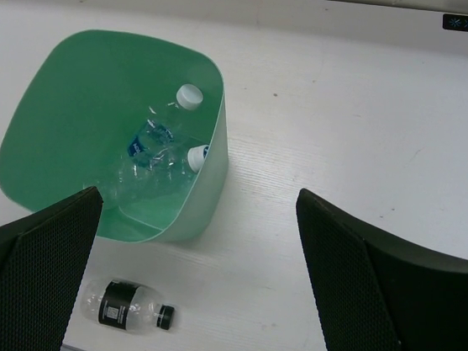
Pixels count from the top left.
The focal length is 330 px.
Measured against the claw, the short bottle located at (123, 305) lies left.
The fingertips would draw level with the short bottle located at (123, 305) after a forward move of 50 mm.
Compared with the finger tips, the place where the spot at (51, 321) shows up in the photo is lower.
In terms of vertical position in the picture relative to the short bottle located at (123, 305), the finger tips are further up.
